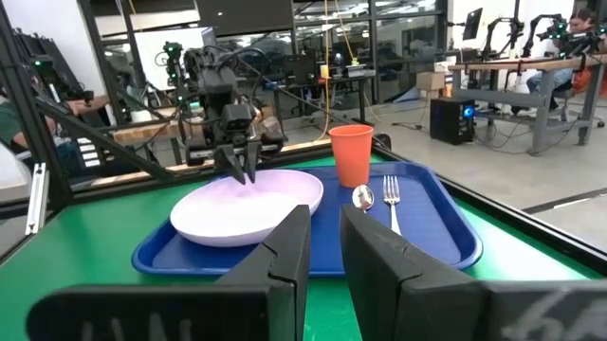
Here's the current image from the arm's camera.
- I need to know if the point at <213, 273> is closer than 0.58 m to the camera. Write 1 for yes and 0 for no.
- 1
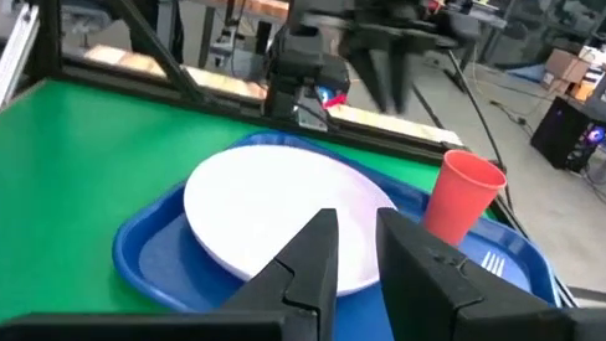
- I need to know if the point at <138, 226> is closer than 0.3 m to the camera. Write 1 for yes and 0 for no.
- 0
